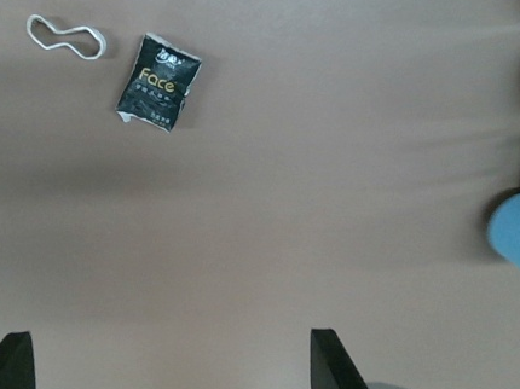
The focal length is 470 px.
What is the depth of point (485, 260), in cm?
49.0
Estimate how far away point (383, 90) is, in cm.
43.1
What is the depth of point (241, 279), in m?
0.496
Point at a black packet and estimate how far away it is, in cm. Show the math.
Location: (165, 71)
Opposite edges: (145, 120), (174, 47)
Size in pixels = sqrt((174 - 145)^2 + (120 - 47)^2) = 79 px
True size: about 6.9 cm
Distance from the camera = focal length * true size / size in pixels = 470 * 6.9 / 79 = 41.1 cm
